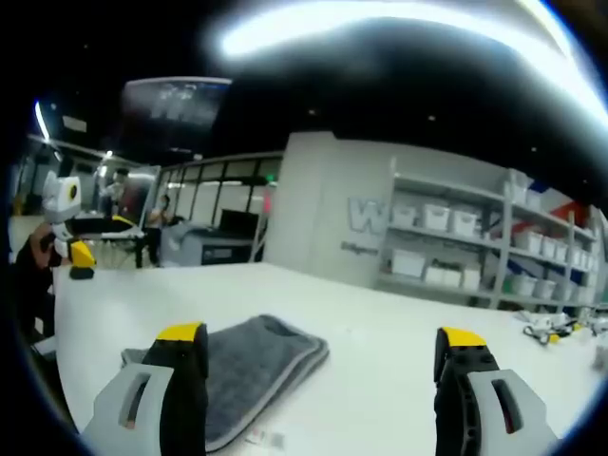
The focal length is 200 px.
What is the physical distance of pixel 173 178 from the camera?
16.489 ft

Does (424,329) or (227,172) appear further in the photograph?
(227,172)

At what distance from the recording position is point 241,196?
4054 mm

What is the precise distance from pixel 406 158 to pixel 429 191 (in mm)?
714

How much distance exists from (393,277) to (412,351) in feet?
5.86

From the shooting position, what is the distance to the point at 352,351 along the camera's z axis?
38.7 centimetres

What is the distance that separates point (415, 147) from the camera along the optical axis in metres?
2.57

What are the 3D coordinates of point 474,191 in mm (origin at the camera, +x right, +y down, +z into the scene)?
(1780, -520, 1734)

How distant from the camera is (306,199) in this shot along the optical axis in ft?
9.63

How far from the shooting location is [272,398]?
189mm

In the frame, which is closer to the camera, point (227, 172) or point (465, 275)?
point (465, 275)

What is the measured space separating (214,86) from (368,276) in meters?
2.65

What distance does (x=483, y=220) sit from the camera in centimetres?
214.0

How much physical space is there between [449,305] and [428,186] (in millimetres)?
1677

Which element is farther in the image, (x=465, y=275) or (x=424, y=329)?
(x=465, y=275)

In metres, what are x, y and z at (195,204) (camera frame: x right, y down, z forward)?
(-3.203, -0.853, 4.532)

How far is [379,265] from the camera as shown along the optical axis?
2.07m
